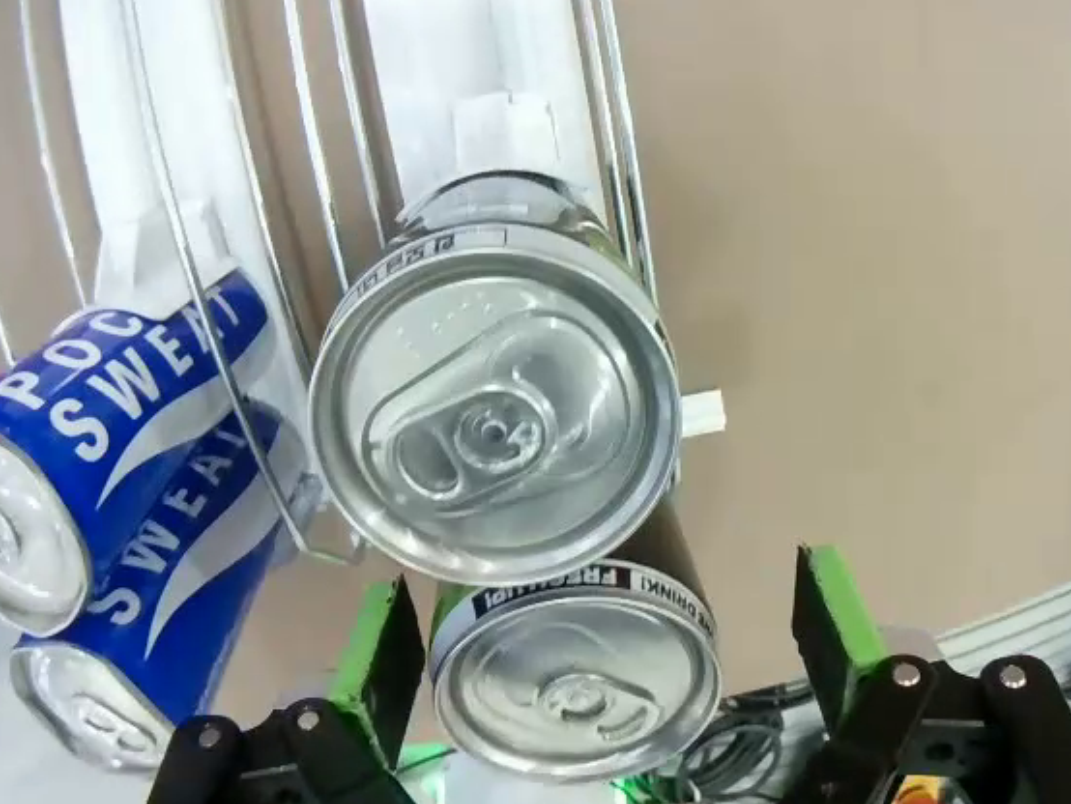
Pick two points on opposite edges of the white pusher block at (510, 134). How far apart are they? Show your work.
Physical span: about 3.3 cm
Edge pixels: (454, 136), (555, 134)
Apparent span = sqrt((555 - 454)^2 + (136 - 134)^2) = 101 px
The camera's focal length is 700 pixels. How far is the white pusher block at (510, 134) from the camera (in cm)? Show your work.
Depth = focal length * physical span / apparent span = 700 * 3.3 / 101 = 22.9 cm
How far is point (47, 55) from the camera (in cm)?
18.4
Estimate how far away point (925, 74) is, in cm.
22.2
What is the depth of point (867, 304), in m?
0.255
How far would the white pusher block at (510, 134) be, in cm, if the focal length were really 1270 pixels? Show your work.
Depth = focal length * physical span / apparent span = 1270 * 3.3 / 101 = 41.5 cm
